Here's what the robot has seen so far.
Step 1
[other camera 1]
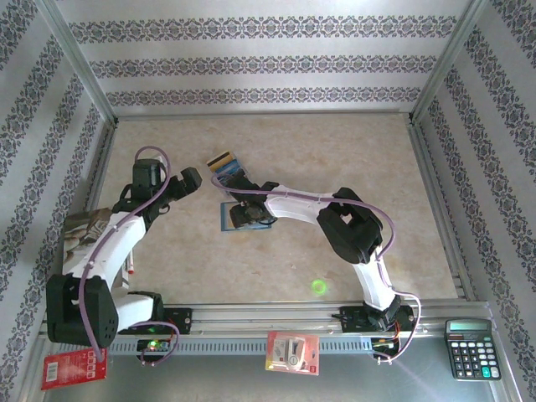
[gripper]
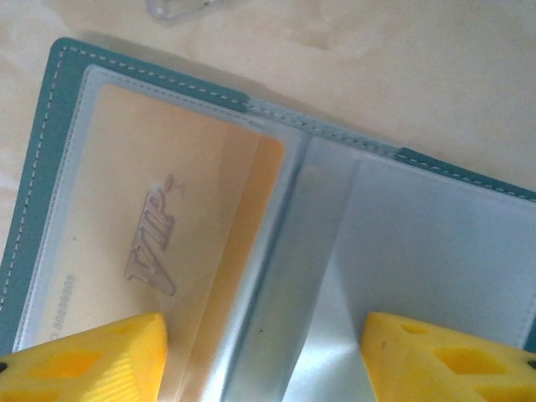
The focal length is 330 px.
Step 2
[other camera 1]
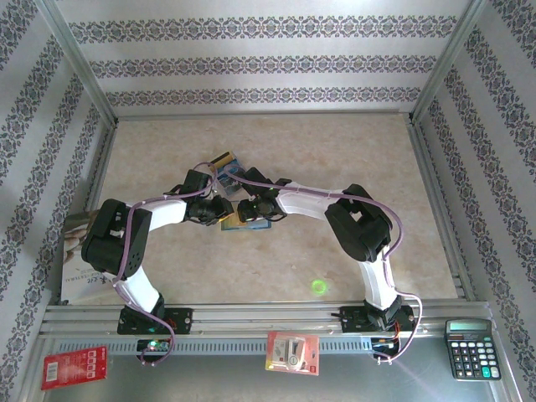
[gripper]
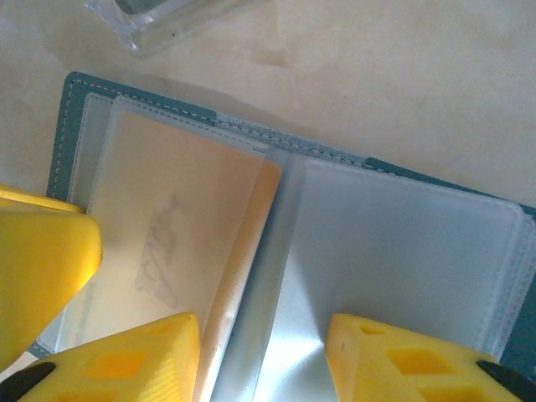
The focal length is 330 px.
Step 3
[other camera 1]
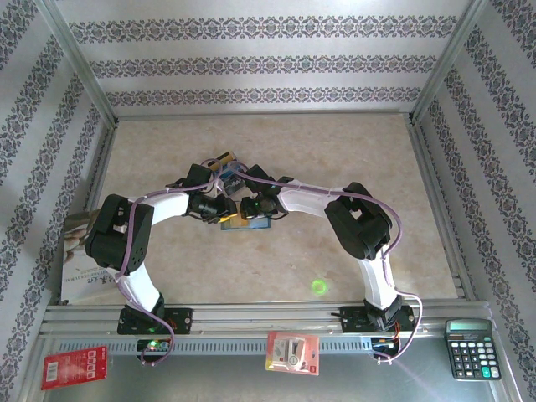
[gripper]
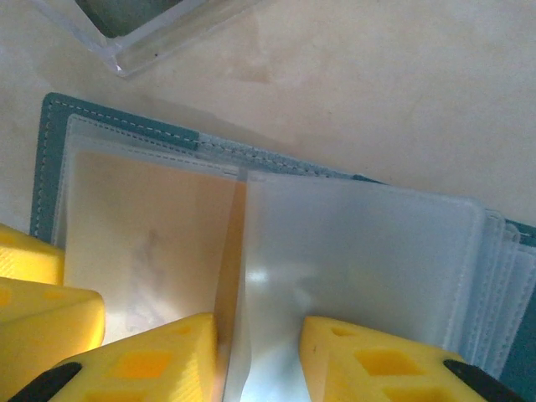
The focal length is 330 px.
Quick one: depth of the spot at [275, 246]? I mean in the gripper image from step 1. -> ~8.8 cm.
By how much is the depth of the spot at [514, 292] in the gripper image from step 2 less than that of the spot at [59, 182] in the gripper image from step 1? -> 2.0 cm.
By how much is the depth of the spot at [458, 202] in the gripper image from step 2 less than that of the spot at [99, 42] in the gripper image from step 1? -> 2.1 cm.
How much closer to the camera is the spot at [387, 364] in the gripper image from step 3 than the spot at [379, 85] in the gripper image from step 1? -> 2.2 cm.
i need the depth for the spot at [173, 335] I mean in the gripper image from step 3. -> ~7.5 cm.
